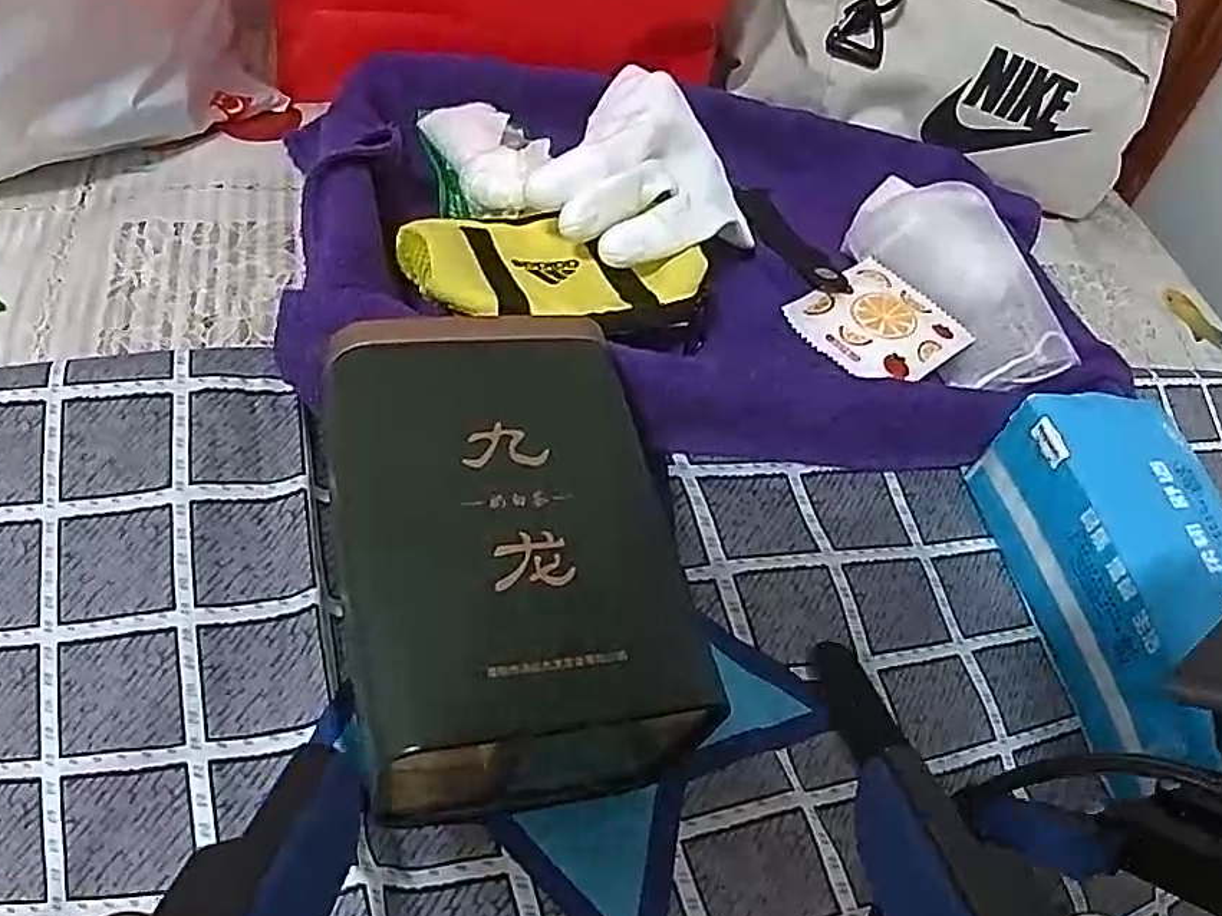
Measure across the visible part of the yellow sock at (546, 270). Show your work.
True span ≈ 11.2 cm
Endpoints: (396, 262), (707, 280)
Span in pixels = √((707 - 396)² + (280 - 262)²) = 312 px
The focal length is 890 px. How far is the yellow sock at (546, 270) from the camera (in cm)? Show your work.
Depth = focal length · true span / span in pixels = 890 · 11.2 / 312 = 31.9 cm
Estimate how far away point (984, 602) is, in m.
0.310
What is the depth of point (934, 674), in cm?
28.5
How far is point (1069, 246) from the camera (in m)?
0.509
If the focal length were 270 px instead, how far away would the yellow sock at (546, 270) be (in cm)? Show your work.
Depth = focal length · true span / span in pixels = 270 · 11.2 / 312 = 9.7 cm
